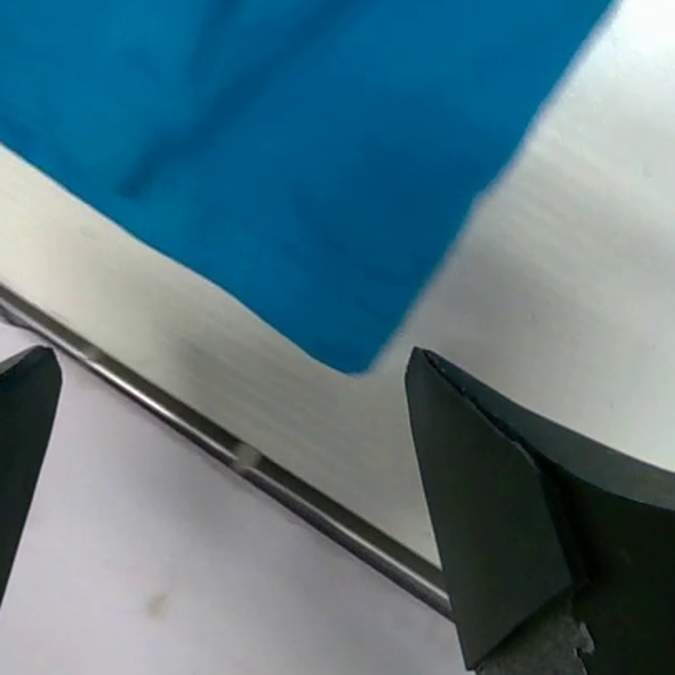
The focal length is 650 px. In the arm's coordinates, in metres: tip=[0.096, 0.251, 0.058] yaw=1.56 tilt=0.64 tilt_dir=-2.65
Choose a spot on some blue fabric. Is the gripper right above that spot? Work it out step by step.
Blue fabric: at (282, 77)
Where the gripper would land: (293, 300)
Offset right in the picture ≈ -0.004 m
Offset up in the picture ≈ 0.062 m
Picture right, in the arm's axes = (cos(yaw), sin(yaw)) = (cos(1.56), sin(1.56)) = (0.011, 1.000)
Picture up, in the arm's axes = (-sin(yaw), cos(yaw)) = (-1.000, 0.011)
Move = offset right * picture right + offset up * picture up = -0.004 * (0.011, 1.000) + 0.062 * (-1.000, 0.011) = (-0.062, -0.003) m
Target = tip + move = (0.096, 0.251) + (-0.062, -0.003) = (0.034, 0.248) m
Length of the move = sqrt((-0.062)^2 + (-0.003)^2) = 0.062 m
Lined up (within 0.02 m)? 0.062 >= 0.02, so no
